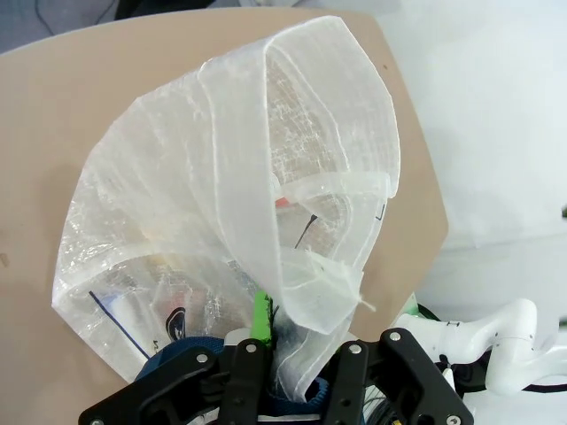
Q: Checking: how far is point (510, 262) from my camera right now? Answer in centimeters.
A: 126.3 centimeters
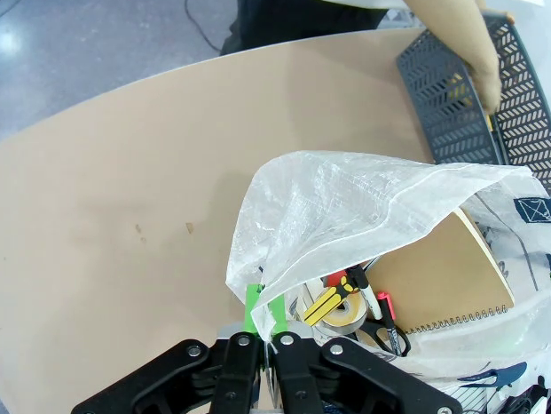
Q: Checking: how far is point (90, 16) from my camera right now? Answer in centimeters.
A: 111.8 centimeters
